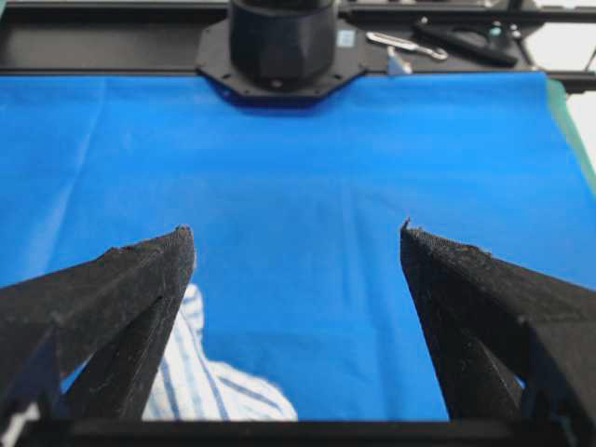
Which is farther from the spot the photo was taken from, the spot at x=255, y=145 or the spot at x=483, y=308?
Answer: spot at x=255, y=145
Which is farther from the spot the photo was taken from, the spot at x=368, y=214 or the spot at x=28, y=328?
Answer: spot at x=368, y=214
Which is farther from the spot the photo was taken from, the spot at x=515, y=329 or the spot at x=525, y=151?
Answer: spot at x=525, y=151
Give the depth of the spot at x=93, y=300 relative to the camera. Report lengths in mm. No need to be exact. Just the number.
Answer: 105
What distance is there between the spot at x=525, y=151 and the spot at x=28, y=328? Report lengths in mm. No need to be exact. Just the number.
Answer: 620
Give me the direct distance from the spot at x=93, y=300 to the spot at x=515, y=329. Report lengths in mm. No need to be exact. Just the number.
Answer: 71
